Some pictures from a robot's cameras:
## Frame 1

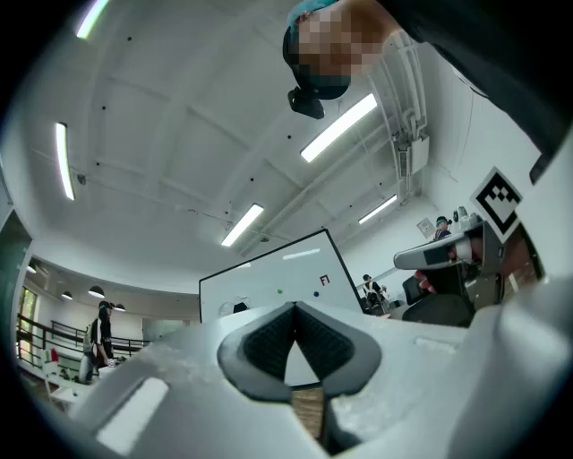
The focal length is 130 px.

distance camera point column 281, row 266 Roughly 3.0 ft.
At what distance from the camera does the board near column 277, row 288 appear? Roughly 2.8 ft.
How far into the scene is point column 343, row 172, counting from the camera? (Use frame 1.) Roughly 8.2 ft.
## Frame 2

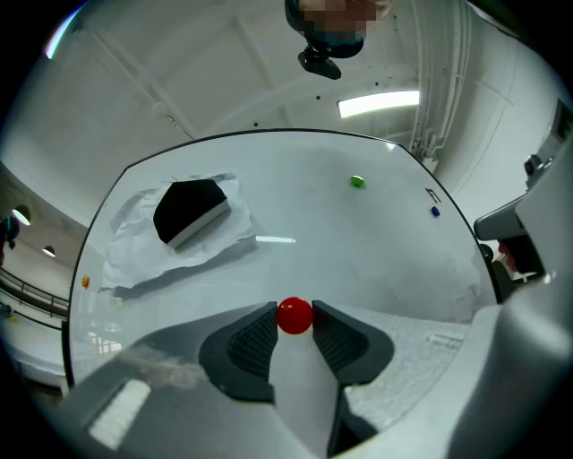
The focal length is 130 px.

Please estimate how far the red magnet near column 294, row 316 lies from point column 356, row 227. Roughly 0.5 ft.
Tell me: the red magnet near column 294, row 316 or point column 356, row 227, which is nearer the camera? The red magnet near column 294, row 316.
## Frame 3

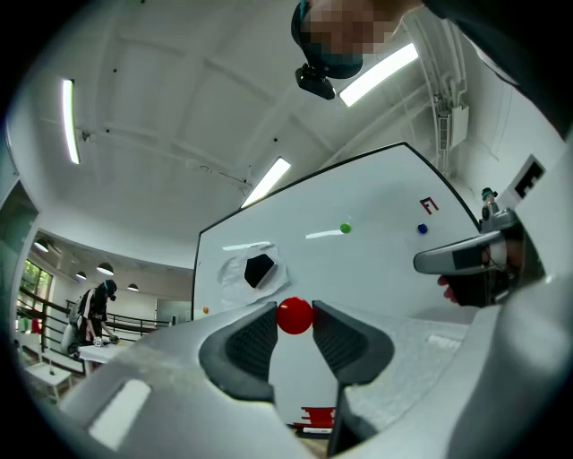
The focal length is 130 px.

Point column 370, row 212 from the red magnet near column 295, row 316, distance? Roughly 1.3 ft.
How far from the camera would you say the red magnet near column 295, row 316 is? Roughly 0.3 ft.
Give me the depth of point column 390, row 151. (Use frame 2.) Roughly 1.3 ft.
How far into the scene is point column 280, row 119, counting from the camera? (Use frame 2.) Roughly 5.9 ft.
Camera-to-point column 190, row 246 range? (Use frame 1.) Roughly 10.4 ft.
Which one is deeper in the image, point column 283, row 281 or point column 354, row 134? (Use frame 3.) Point column 354, row 134.
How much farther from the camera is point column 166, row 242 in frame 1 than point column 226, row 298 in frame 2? 8.3 ft.
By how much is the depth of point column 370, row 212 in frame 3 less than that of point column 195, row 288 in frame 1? 8.5 ft.
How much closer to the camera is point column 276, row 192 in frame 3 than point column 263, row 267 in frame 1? 1.1 ft.
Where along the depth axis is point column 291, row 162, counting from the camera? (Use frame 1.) Roughly 8.1 ft.
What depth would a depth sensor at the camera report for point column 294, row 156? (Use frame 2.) Roughly 1.0 ft.
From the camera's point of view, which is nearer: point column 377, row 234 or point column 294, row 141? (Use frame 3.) Point column 377, row 234.
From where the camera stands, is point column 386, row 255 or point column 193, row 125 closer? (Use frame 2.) Point column 386, row 255.
